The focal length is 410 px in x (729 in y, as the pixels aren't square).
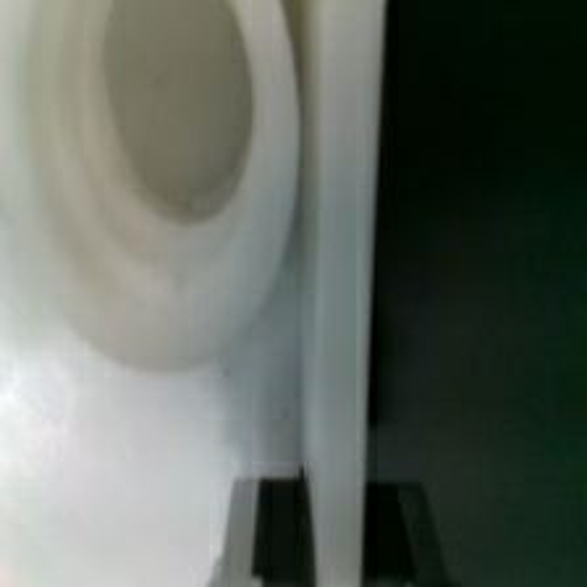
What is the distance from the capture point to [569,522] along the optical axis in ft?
0.420

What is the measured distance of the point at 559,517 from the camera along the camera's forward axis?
5.01 inches

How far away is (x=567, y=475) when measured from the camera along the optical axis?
0.124 metres

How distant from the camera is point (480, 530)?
0.415 feet

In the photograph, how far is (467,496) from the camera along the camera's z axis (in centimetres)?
12.4
